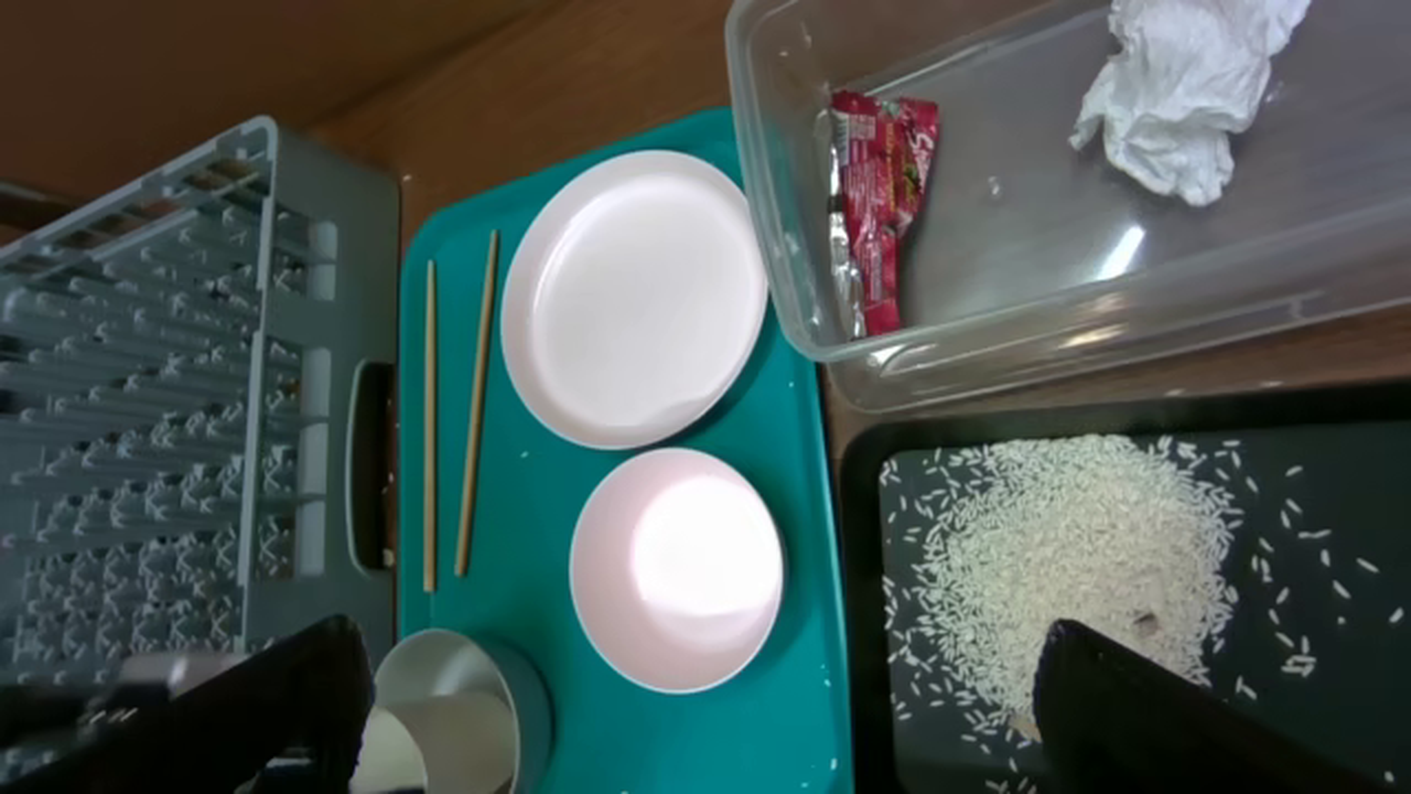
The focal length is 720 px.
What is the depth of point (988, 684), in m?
0.328
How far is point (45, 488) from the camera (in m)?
0.686
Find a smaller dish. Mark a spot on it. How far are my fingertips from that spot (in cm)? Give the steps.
Where the fingertips would meet: pixel (697, 656), depth ≈ 9.5 cm
Smaller dish: pixel (677, 554), depth ≈ 39.7 cm
Ahead = object depth - fingertip depth = 39.7 - 9.5 = 30.2 cm
Right of the fingertips ≈ -1.1 cm
Down from the fingertips ≈ 5.4 cm
Total distance = √(ahead² + right² + down²) = √(30.2² + (-1.1)² + 5.4²) = 30.7 cm
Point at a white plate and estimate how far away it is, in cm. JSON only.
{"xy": [633, 285], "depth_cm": 44.9}
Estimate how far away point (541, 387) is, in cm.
45.8
